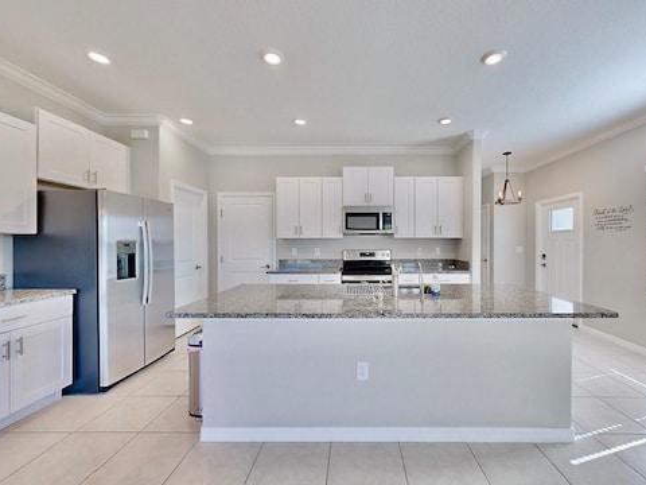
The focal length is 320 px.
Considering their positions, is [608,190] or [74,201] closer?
[74,201]

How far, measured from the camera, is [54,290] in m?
2.78

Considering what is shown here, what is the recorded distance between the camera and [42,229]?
9.48 ft

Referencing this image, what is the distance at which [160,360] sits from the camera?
3559 millimetres

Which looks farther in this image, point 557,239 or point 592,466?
point 557,239

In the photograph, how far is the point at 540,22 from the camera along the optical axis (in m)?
1.89

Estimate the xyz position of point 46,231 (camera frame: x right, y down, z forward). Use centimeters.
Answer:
(-226, -9, 289)

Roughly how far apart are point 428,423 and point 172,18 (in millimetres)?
3045

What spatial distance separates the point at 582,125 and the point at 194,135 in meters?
4.86

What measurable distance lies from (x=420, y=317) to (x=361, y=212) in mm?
2912

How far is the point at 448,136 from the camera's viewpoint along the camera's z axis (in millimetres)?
4110

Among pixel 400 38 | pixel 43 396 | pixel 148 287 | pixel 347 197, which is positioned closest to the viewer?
pixel 400 38

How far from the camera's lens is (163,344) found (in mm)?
3546

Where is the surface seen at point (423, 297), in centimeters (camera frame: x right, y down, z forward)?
(73, 39, 222)

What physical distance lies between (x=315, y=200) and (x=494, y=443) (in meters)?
3.51

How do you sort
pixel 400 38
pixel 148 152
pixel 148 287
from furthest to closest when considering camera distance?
1. pixel 148 152
2. pixel 148 287
3. pixel 400 38

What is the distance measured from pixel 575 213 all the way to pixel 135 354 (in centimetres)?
576

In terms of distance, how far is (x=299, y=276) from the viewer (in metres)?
4.39

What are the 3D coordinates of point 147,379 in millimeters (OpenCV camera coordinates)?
(-1596, 1265, 3134)

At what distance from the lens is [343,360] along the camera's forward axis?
2.05 meters

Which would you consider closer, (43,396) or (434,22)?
(434,22)

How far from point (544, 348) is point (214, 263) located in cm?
433

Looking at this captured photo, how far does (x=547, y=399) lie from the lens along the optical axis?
6.24 ft
